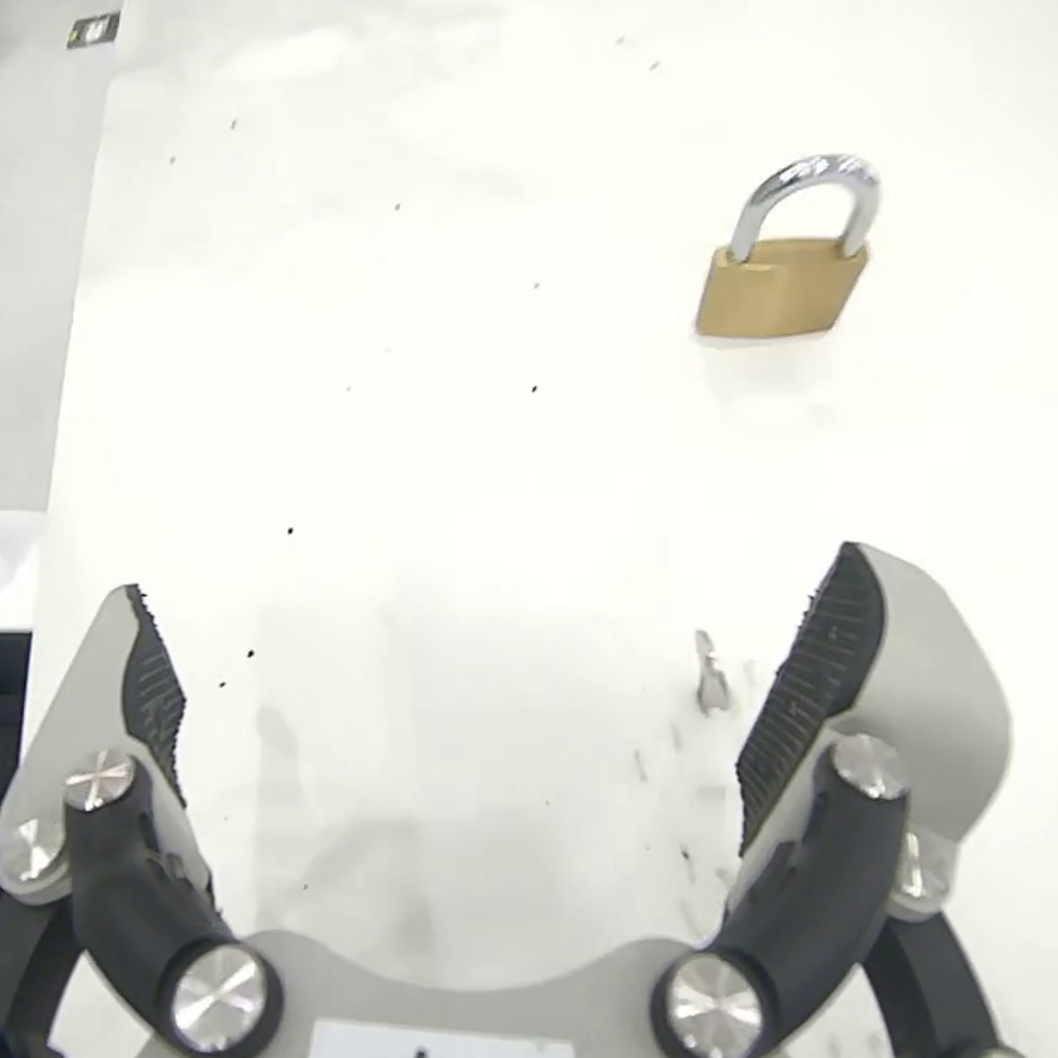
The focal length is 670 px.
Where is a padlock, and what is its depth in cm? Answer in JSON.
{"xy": [766, 289], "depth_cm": 20.7}
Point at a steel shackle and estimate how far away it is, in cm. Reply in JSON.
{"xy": [810, 171], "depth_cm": 17.1}
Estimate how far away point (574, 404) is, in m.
0.221
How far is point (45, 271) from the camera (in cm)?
111.2
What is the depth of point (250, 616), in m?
0.213
